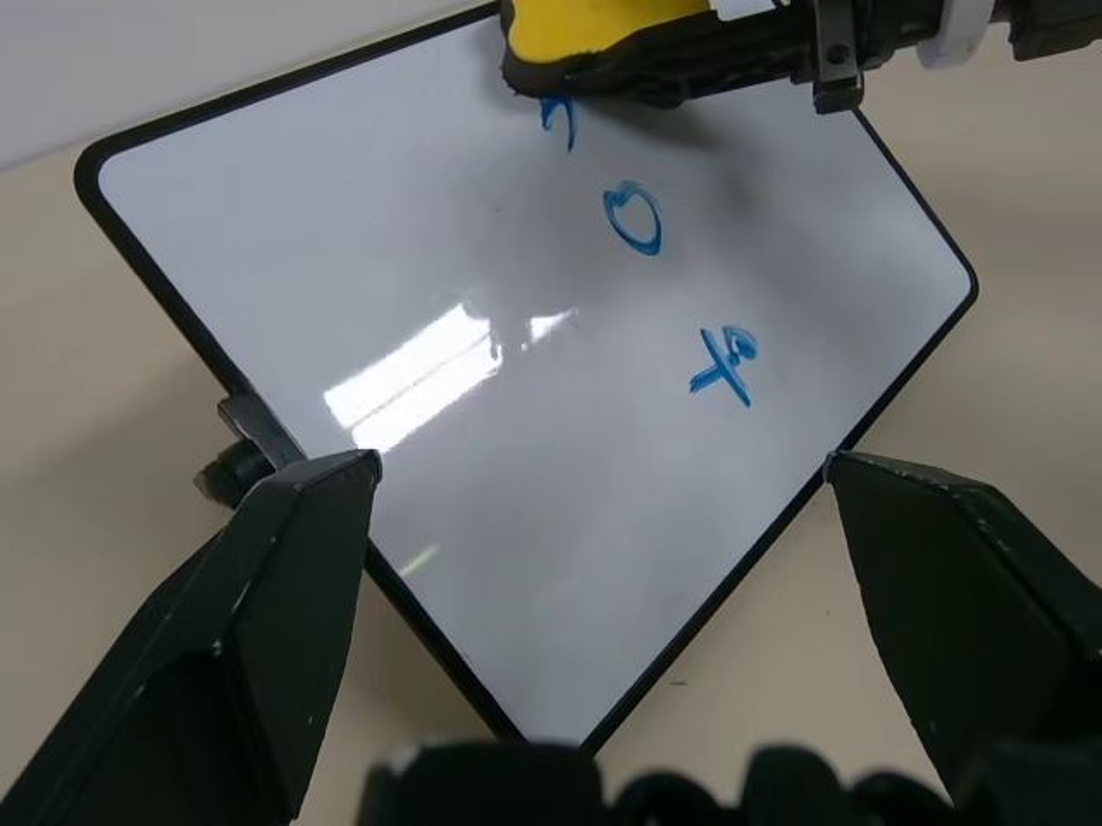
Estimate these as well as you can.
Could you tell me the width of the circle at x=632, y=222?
2.6 cm
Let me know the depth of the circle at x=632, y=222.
21.6 cm
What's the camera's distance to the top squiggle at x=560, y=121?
21.4 cm
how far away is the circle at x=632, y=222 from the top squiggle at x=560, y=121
3.9 cm
